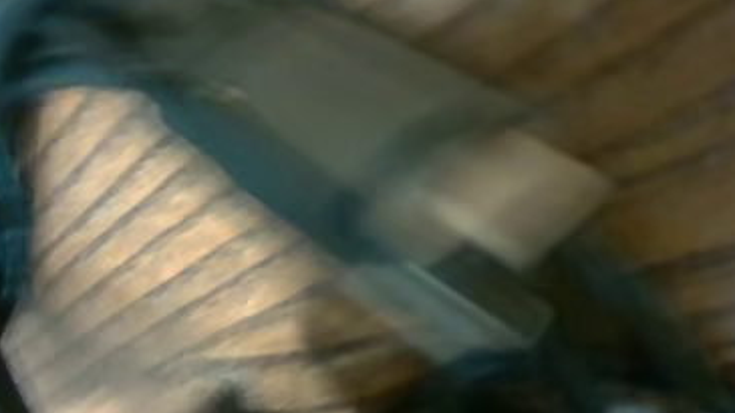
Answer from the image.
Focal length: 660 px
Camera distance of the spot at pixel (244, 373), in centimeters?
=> 12.8
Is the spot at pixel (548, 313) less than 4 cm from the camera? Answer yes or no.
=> No
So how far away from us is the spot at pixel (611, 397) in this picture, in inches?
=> 3.7
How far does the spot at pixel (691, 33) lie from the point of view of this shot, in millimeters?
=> 74
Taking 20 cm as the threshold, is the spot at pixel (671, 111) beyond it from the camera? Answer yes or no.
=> No
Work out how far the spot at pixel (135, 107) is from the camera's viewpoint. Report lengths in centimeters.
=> 11.6
